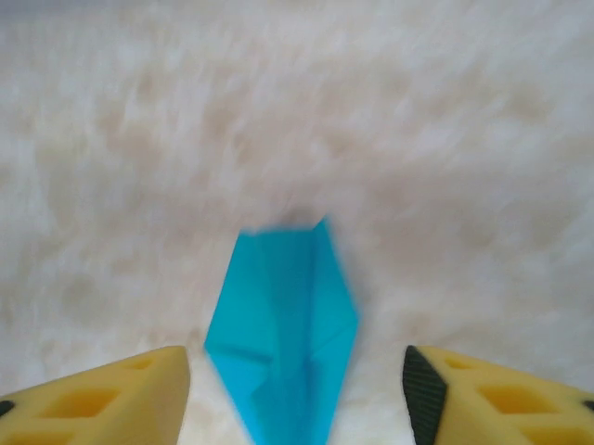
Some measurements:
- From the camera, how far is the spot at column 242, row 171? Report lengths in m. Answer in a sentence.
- Measured from the camera, the spot at column 242, row 171 is 0.338 meters away.
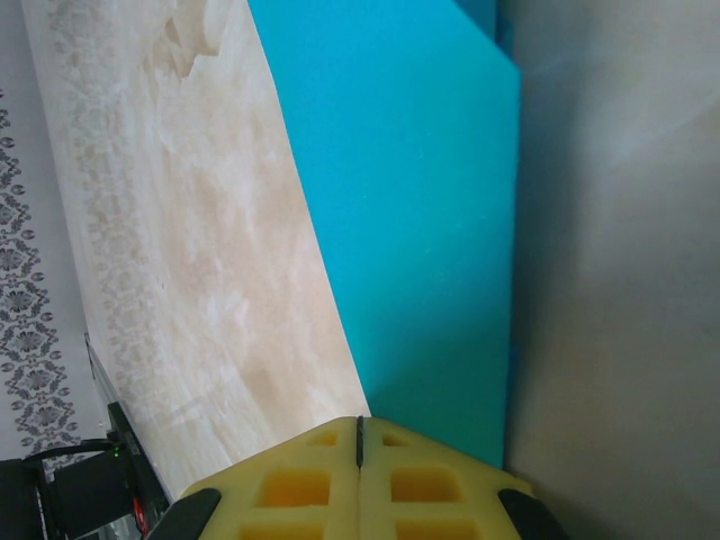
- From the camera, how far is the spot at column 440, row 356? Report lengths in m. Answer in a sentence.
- Measured from the camera, the spot at column 440, row 356 is 0.073 meters away.
